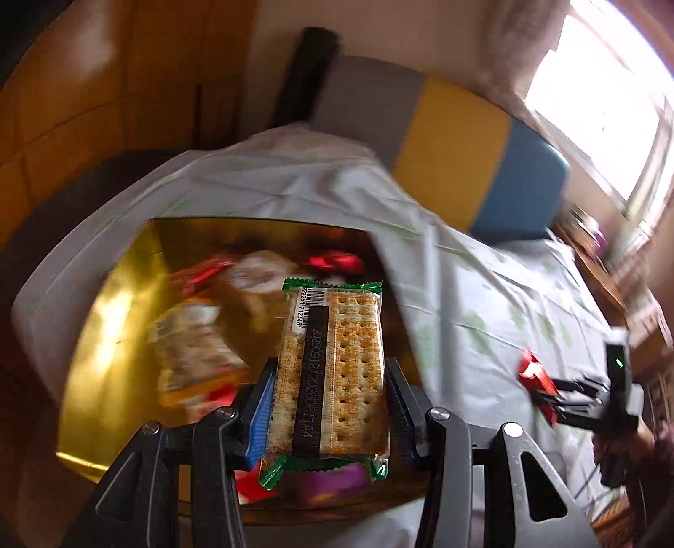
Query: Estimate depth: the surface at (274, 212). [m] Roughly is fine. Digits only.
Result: 0.37
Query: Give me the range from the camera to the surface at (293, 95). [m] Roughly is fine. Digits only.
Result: 0.84
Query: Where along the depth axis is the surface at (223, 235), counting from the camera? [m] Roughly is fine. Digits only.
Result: 0.28
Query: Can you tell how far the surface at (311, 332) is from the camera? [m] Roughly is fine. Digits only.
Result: 0.12
